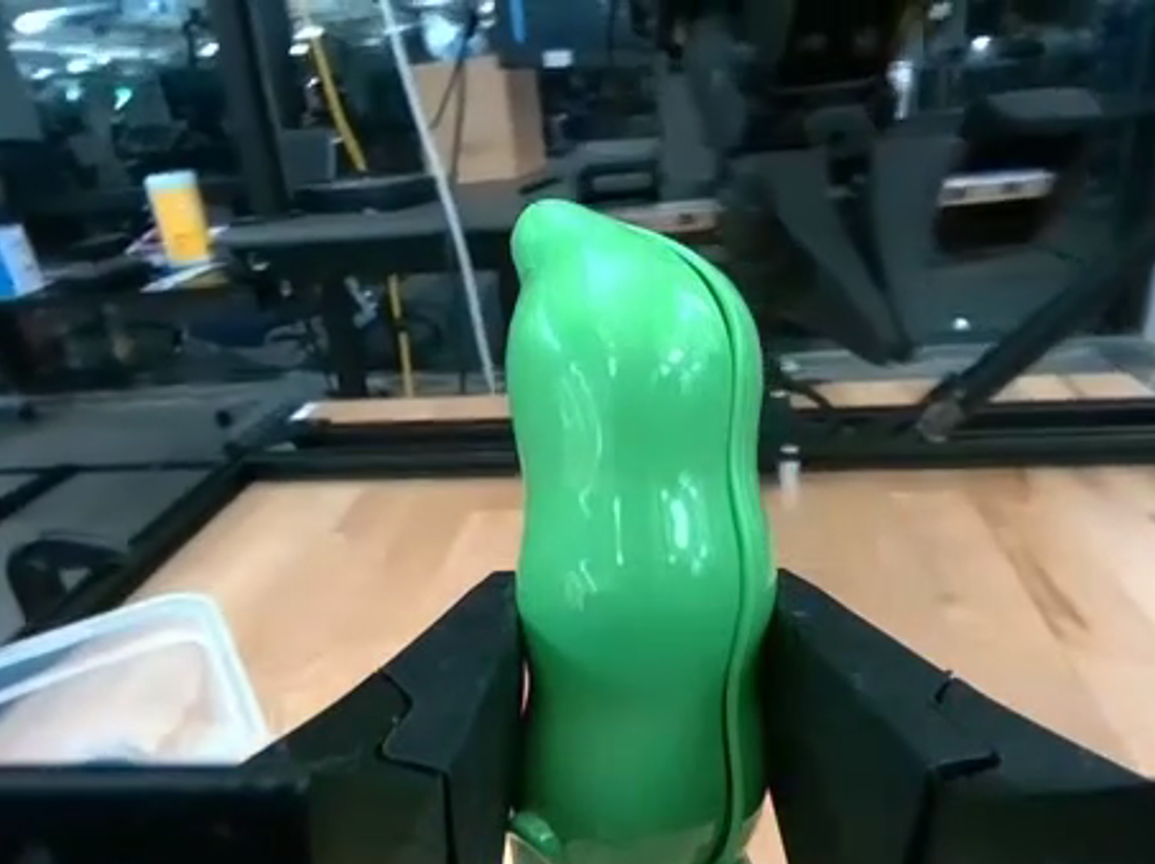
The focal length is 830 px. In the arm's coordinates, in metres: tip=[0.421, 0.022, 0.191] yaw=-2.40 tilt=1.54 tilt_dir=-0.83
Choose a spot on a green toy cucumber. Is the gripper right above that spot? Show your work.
Green toy cucumber: pixel (633, 365)
Going straight down, the gripper lands at: (639, 611)
Gap right in the picture ~ -0.001 m
Gap up in the picture ~ -0.016 m (measured parallel to the ground, though from here the point appears above the landing spot)
Picture right, in the arm's axes = (cos(yaw), sin(yaw)) = (cos(-2.40), sin(-2.40)) = (-0.737, -0.675)
Picture up, in the arm's axes = (-sin(yaw), cos(yaw)) = (0.675, -0.737)
Move = gap right * picture right + gap up * picture up = -0.001 * (-0.737, -0.675) + (-0.016) * (0.675, -0.737) = (-0.010, 0.012) m
Target = tip + move = (0.421, 0.022) + (-0.010, 0.012) = (0.411, 0.034) m
Length of the move = sqrt((-0.010)**2 + 0.012**2) = 0.016 m
Lined up (within 0.02 m)? 0.016 < 0.02, so yes
